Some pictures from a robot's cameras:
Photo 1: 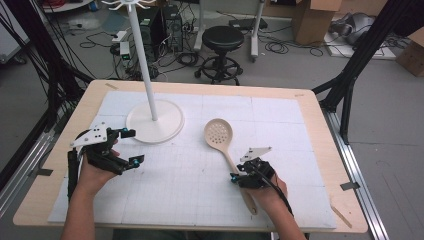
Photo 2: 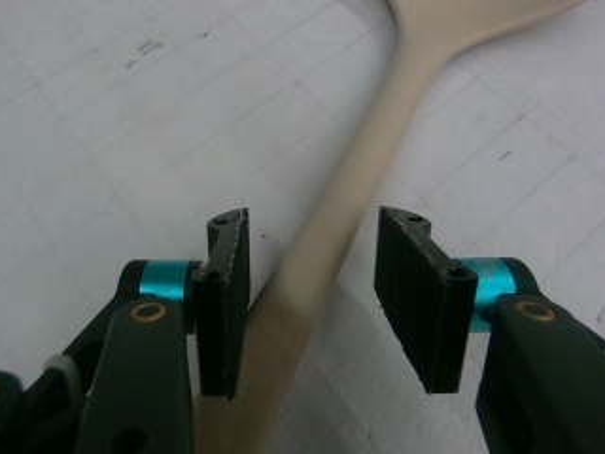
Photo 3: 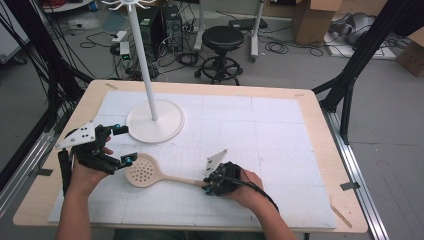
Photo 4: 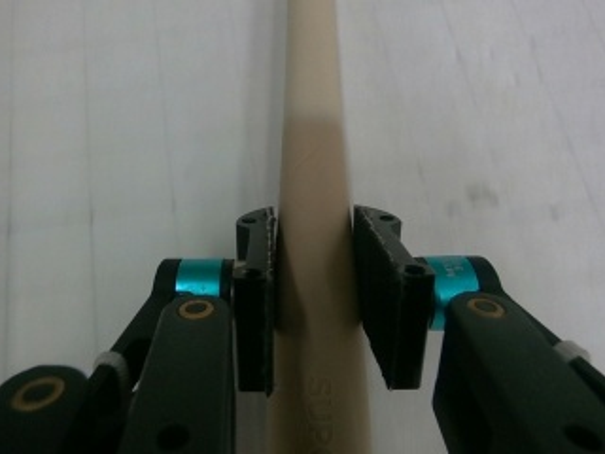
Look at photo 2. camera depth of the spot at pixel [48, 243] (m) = 0.12
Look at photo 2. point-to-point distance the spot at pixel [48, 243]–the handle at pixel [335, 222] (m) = 0.08
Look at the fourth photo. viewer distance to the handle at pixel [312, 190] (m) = 0.09
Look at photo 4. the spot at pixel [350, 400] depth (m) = 0.08
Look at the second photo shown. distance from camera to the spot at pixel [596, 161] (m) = 0.13
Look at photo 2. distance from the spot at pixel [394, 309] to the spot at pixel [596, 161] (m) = 0.09
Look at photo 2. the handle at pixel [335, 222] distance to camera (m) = 0.12
